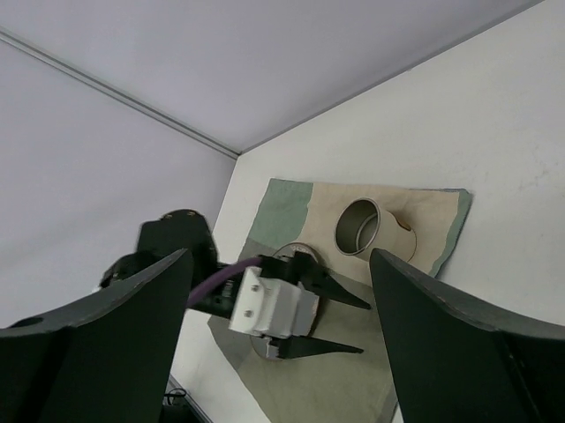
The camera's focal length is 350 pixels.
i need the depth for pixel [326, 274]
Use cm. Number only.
36.0

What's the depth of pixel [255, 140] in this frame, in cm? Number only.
109.2

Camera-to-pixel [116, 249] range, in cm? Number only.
101.2

